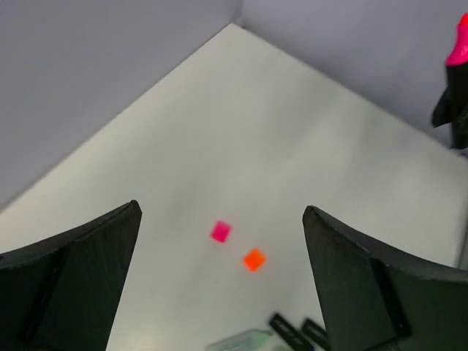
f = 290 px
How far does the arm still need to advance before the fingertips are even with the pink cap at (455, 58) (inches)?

4.1in

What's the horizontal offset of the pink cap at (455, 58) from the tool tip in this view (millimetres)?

155mm to the right

